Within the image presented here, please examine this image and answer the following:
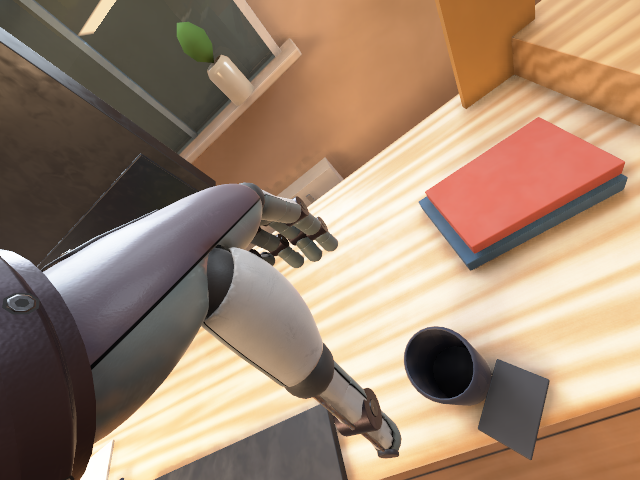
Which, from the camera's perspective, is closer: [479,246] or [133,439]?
[479,246]

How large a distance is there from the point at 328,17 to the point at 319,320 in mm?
1144

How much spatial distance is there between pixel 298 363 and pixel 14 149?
756mm

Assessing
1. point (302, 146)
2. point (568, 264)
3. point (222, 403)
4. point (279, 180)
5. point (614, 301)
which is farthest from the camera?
point (279, 180)

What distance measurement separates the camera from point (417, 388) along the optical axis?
1.095 feet

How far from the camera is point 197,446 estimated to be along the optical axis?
2.202 ft

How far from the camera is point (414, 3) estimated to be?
1.081 m

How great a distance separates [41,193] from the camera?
58.8 cm

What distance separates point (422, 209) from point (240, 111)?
808 mm

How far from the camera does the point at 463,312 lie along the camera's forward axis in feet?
1.523

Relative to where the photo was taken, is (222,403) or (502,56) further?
(222,403)

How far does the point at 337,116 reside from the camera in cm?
133.8

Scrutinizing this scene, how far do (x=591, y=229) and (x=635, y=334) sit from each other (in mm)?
157

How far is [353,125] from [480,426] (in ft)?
4.385

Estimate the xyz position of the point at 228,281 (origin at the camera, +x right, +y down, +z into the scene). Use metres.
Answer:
(-0.028, 0.013, 0.080)

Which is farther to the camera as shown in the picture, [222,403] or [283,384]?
[222,403]

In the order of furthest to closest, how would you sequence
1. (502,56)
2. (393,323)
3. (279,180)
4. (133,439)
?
(279,180)
(133,439)
(502,56)
(393,323)

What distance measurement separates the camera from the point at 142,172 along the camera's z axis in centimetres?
60.5

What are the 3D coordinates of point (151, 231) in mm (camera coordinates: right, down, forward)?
(-45, -2, 72)

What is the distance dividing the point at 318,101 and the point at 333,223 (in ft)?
2.615

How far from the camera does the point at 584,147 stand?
418 mm

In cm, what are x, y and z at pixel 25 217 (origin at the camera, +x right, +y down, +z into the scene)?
(-68.3, -5.2, 61.8)

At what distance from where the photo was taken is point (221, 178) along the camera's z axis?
1430mm
